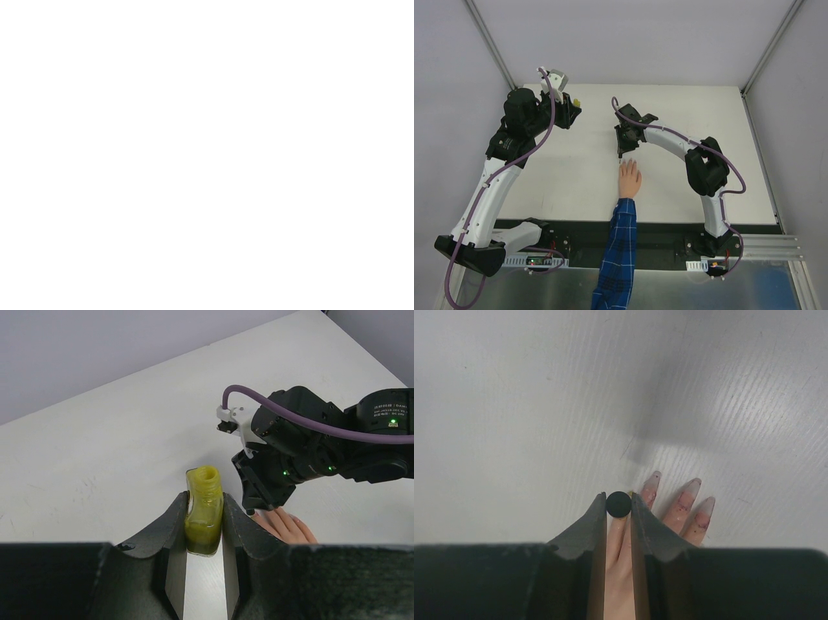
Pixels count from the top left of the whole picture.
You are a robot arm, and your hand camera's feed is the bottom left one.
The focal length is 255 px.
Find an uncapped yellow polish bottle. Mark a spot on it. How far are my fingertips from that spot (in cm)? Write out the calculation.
Where the fingertips would meet: pixel (205, 498), depth ≈ 14.9 cm
Uncapped yellow polish bottle: pixel (203, 512), depth ≈ 11.9 cm
Forward = object depth - fingertip depth = 11.9 - 14.9 = -3.0 cm
Right of the fingertips ≈ -0.1 cm
Down from the fingertips ≈ 0.4 cm
Straight-line distance = √(forward² + right² + down²) = √((-3.0)² + (-0.1)² + 0.4²) = 3.0 cm
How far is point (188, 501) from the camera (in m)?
0.138
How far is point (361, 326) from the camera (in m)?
0.747
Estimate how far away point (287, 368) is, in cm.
68.0
